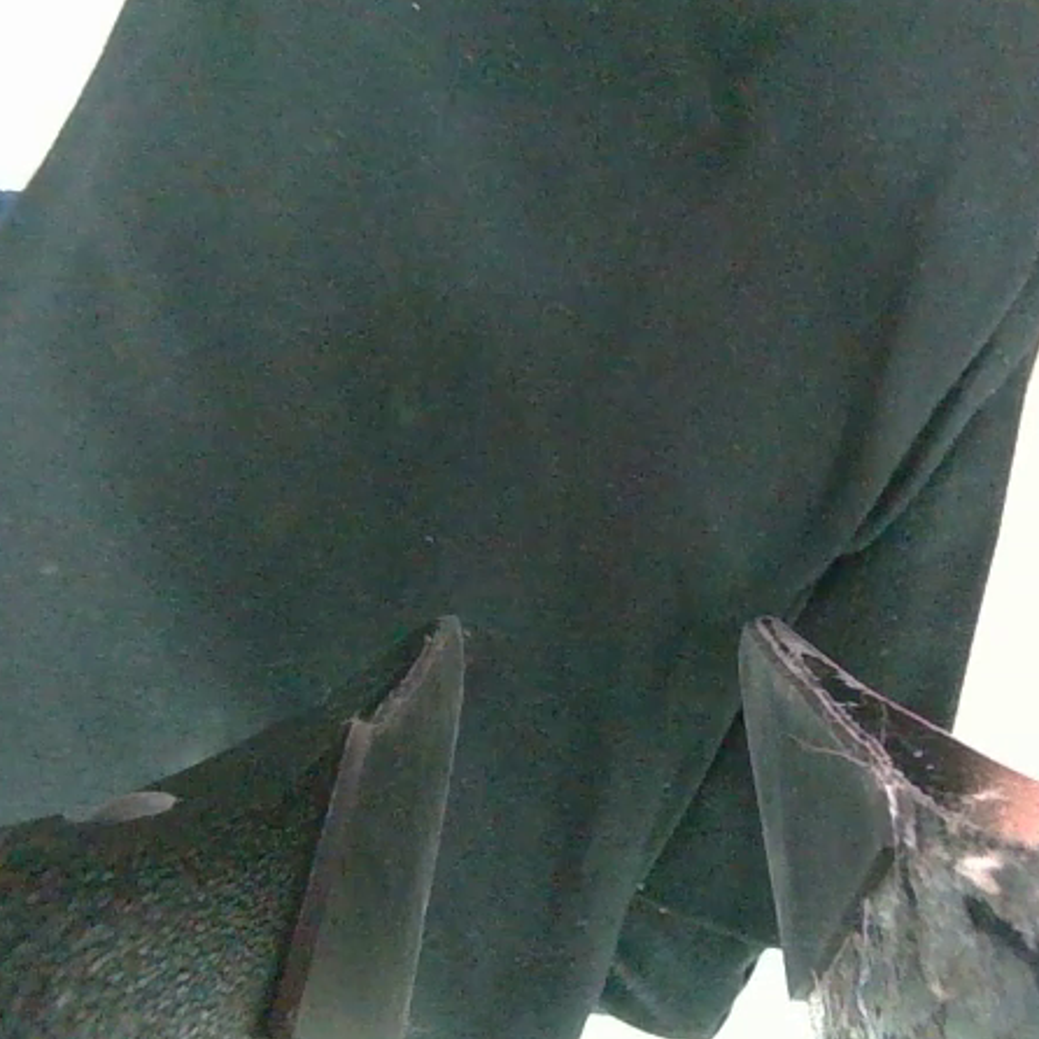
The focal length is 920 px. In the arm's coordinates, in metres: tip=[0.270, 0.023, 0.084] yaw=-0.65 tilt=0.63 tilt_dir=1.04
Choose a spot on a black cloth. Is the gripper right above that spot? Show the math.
Black cloth: pixel (585, 306)
Going straight down, the gripper lands at: (603, 639)
Gap right in the picture: about -0.004 m
Gap up in the picture: about 0.053 m
Picture right, in the arm's axes = (cos(yaw), sin(yaw)) = (cos(-0.65), sin(-0.65)) = (0.796, -0.605)
Picture up, in the arm's axes = (-sin(yaw), cos(yaw)) = (0.605, 0.796)
Move = gap right * picture right + gap up * picture up = -0.004 * (0.796, -0.605) + 0.053 * (0.605, 0.796) = (0.029, 0.045) m
Goal = tip + move = (0.270, 0.023) + (0.029, 0.045) = (0.299, 0.068) m
Distance to move = sqrt(0.029^2 + 0.045^2) = 0.054 m
Lined up (within 0.02 m)? 0.054 >= 0.02, so no
